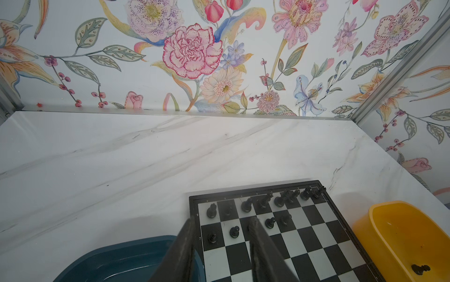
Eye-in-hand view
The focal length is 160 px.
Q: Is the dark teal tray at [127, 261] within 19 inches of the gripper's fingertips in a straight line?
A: yep
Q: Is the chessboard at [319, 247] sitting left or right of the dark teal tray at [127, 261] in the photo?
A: right
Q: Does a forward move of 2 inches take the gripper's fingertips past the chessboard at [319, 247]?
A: nope
